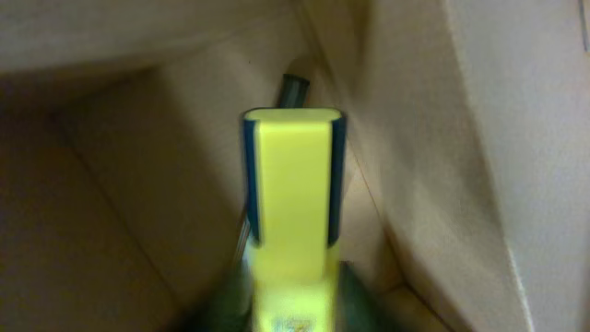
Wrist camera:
**Say which is more distant from the camera: the surface at [184, 106] or the surface at [451, 215]. Reply in plain English.**
I think the surface at [184, 106].

**Say which is more distant from the camera: the surface at [336, 194] or the surface at [279, 32]. Reply in plain English.**
I think the surface at [279, 32].

**Say which is more distant from the camera: the surface at [35, 134] or the surface at [259, 250]. Reply in plain English.**
I think the surface at [35, 134].

**Quick one: depth of the surface at [534, 126]? Reply in plain English.**
The depth is 0.093m.

**Distance between the surface at [336, 194] and the surface at [451, 215] please
Reply in plain English.**
Estimated: 0.056m.

**Say how far the surface at [534, 126] is from the surface at [35, 134]. Reply in plain English.**
Around 0.187m.

